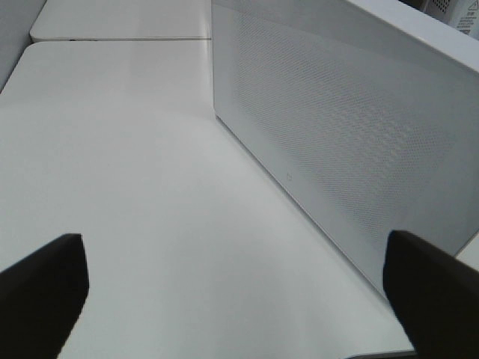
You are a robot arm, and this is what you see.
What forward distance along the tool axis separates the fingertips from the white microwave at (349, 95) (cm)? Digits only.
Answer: 18.7
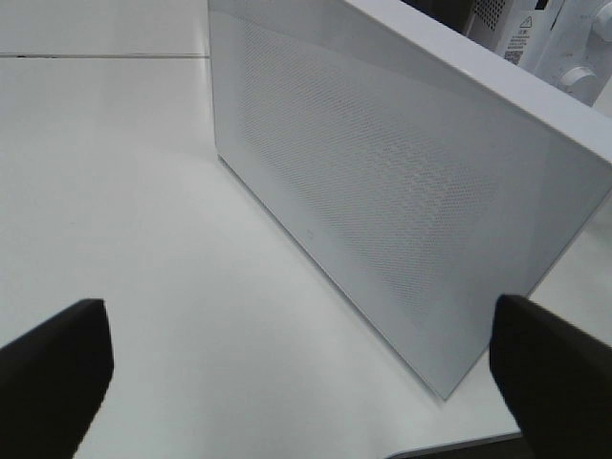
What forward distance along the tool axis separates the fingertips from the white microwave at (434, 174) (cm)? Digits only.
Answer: 15.5
